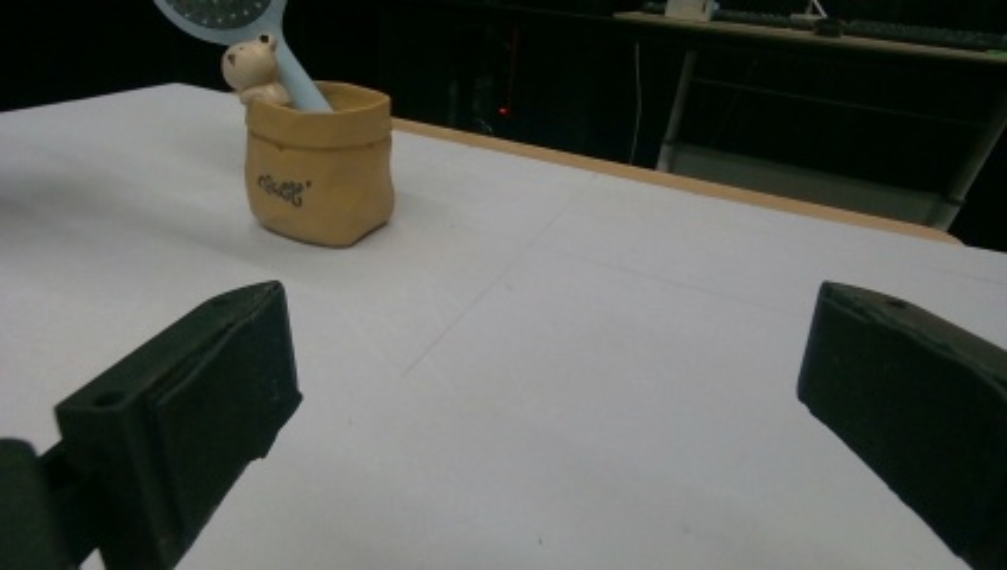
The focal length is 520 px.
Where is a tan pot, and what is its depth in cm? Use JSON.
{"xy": [319, 188], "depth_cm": 27.4}
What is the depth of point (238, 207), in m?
0.332
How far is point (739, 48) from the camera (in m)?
0.976
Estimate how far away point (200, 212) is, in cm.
32.3
